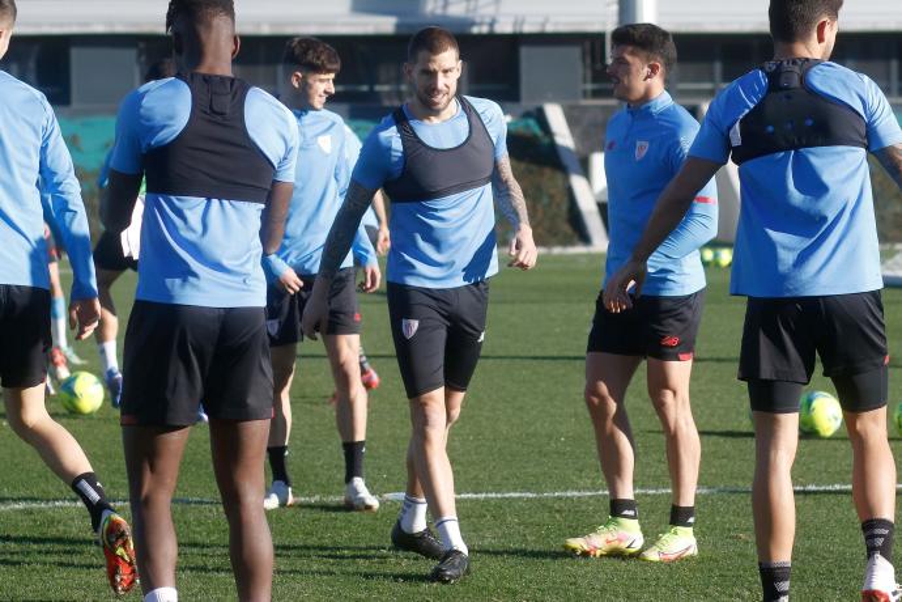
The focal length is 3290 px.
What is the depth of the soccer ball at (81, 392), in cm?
2254.7
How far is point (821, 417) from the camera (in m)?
20.30
